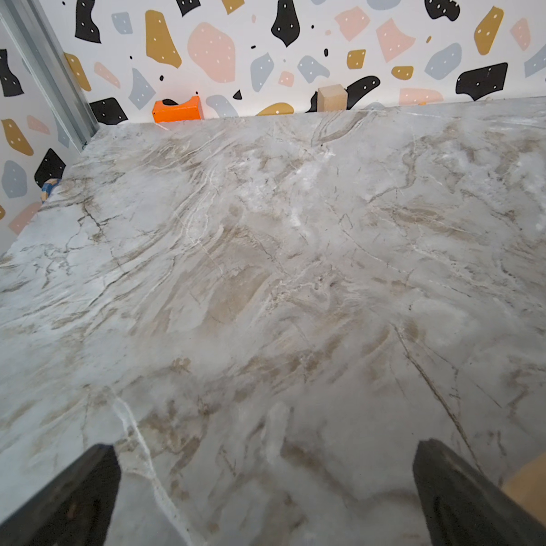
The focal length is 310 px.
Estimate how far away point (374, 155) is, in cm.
31.1
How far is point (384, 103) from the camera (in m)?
0.400
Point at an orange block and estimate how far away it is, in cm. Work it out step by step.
Pixel: (176, 109)
Edge pixels: (152, 114), (201, 107)
Size in the image = √((201 - 152)² + (114 - 107)²) = 49 px
Physical size ≈ 6.4 cm
Distance from the camera = focal length · physical size / size in the image = 310 · 6.4 / 49 = 40.5 cm
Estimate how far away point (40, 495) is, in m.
0.069
